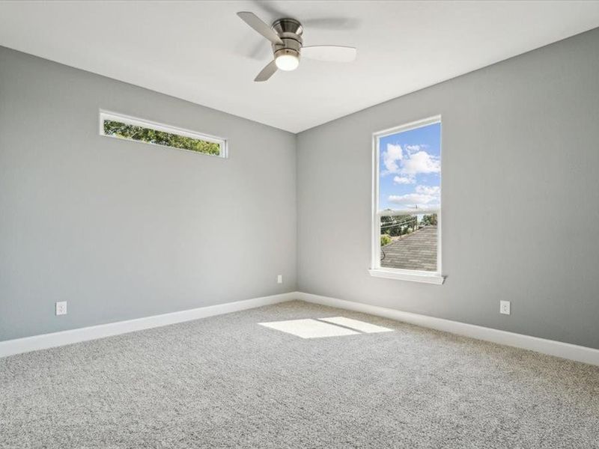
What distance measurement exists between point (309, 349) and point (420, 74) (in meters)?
2.77

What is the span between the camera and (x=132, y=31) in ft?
8.56

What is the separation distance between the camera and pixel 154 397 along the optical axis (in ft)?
6.83

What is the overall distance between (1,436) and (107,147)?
97.2 inches

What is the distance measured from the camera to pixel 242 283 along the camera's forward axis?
14.5 ft

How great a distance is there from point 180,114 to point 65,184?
4.60 ft

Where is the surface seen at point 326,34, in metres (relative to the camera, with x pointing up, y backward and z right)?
(1.49, -2.67, 0.21)

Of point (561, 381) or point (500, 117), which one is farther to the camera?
point (500, 117)

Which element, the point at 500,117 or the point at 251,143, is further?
the point at 251,143

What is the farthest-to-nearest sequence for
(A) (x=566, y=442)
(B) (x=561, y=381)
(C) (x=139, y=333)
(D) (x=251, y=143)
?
(D) (x=251, y=143) → (C) (x=139, y=333) → (B) (x=561, y=381) → (A) (x=566, y=442)

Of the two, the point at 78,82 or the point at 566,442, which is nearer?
the point at 566,442

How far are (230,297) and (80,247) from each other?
176cm

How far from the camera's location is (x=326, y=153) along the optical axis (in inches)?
185

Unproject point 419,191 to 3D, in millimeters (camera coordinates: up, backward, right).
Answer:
(366, -3759, 1323)

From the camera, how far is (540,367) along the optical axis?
250 centimetres

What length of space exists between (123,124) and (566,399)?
4.24 m

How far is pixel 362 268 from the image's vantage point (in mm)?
4234

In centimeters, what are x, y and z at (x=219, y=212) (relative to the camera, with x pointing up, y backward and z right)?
(14, -421, -99)

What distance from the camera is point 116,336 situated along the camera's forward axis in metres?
3.28

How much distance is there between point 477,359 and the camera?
2.65 meters

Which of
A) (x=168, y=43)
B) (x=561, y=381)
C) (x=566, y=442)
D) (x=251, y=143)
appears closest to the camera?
(x=566, y=442)

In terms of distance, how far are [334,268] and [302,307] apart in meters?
0.67

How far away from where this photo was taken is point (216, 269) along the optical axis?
4158 millimetres
